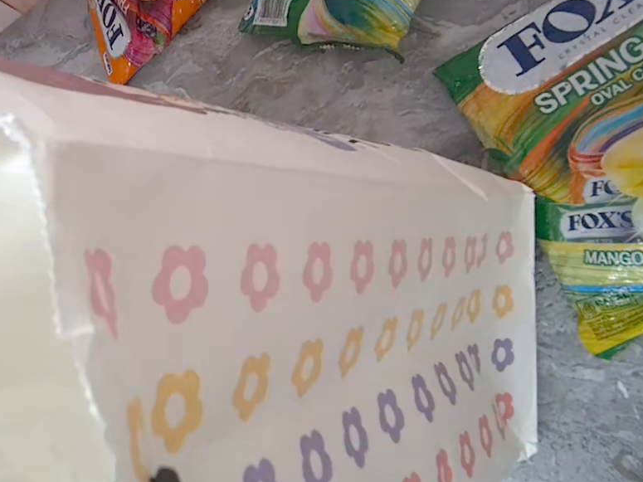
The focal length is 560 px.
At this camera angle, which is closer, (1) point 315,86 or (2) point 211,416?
(2) point 211,416

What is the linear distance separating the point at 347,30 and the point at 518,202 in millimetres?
147

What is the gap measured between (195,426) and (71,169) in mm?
45

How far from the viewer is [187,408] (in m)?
0.091

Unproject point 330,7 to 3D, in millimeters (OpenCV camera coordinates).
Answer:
(3, -137, 354)

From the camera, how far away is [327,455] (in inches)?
5.09

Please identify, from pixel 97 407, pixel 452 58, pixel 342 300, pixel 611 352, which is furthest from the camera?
pixel 452 58

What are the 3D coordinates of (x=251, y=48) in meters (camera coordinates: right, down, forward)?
(-0.054, -0.138, 0.418)

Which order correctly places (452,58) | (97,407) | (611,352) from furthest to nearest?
(452,58) > (611,352) > (97,407)

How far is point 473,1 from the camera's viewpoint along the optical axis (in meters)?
0.357

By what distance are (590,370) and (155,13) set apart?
361 mm

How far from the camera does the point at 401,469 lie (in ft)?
0.526

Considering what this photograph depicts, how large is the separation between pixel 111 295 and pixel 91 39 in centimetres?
51.0

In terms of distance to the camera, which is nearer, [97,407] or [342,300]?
[97,407]

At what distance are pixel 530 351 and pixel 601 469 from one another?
0.199 ft

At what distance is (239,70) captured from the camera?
41.9 centimetres

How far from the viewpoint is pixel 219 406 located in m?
0.099

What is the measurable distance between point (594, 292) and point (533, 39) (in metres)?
0.117

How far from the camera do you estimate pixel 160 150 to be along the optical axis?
0.087m

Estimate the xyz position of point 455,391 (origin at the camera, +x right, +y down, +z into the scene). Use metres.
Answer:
(0.038, 0.044, 0.208)

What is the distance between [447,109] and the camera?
1.161 ft

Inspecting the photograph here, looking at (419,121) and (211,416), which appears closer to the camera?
(211,416)

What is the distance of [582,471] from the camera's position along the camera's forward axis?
30.8cm
